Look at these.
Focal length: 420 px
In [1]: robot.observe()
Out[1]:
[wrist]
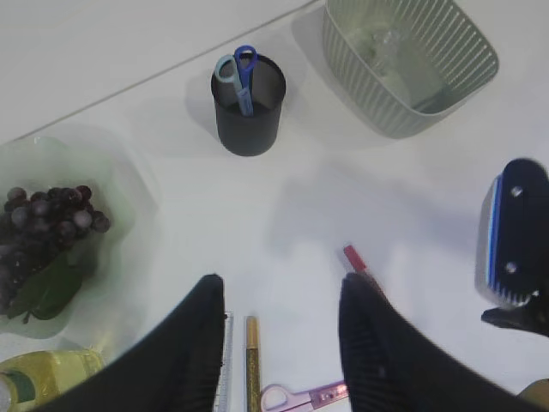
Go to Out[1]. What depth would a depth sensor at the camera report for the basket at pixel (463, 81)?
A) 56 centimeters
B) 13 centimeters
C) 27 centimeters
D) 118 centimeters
A
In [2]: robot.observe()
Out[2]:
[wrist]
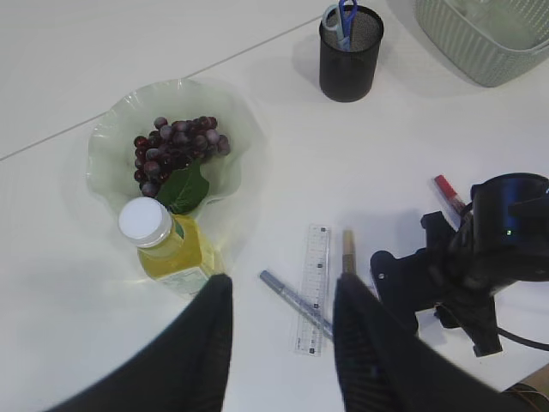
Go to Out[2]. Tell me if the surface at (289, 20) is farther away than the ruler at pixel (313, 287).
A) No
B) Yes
B
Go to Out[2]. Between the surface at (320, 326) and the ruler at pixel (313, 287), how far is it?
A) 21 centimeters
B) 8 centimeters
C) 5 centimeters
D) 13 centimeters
C
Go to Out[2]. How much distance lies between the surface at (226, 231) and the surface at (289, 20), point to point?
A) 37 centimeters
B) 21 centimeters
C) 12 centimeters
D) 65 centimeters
A
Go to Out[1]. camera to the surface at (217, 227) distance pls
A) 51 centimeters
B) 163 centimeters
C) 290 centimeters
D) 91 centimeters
A
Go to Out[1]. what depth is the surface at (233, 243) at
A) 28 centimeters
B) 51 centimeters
B
